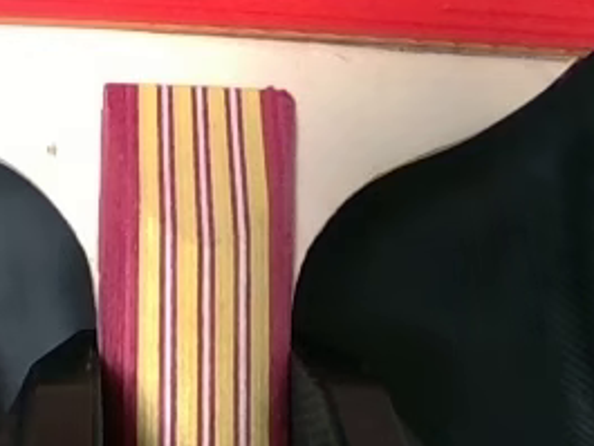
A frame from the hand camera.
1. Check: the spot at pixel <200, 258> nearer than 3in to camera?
No
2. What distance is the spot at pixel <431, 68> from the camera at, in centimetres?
Roughly 14.7cm.
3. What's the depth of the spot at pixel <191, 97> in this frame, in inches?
It's roughly 5.3in from the lens.
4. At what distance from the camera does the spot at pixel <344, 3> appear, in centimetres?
Depth: 14.1cm.
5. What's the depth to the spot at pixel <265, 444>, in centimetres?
12.6cm.
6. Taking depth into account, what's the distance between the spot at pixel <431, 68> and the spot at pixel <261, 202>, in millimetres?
Roughly 36mm.
